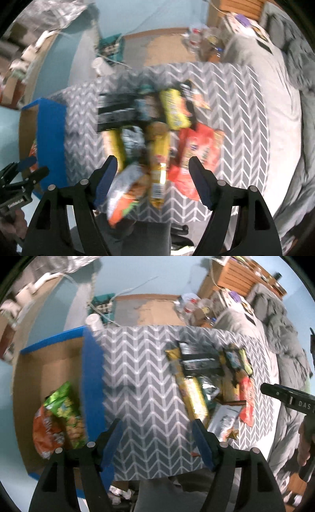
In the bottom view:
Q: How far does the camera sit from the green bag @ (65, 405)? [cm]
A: 19.2cm.
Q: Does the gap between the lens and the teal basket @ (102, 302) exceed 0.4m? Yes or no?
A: Yes.
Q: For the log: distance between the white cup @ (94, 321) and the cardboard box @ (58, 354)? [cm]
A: 72.7cm.
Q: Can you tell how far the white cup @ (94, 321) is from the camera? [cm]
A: 73.9cm.
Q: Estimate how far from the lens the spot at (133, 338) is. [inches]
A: 10.9in.
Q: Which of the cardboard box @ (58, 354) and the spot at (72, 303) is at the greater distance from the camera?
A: The spot at (72, 303).
